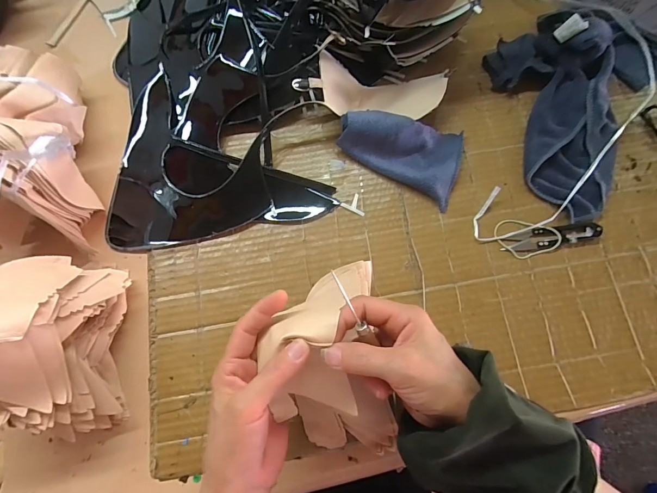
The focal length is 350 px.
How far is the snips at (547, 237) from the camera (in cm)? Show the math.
Endpoints: (509, 245), (602, 226)
Actual size ≈ 10.1 cm
Size in the image = √((602 − 509)² + (245 − 226)²) = 95 px
Distance from the camera = focal length × actual size / size in the image = 350 × 10.1 / 95 = 37.2 cm
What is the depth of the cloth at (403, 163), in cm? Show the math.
Endpoints: (338, 139), (457, 175)
Actual size ≈ 14.0 cm
Size in the image = √((457 − 338)² + (175 − 139)²) = 124 px
Distance from the camera = focal length × actual size / size in the image = 350 × 14.0 / 124 = 39.5 cm
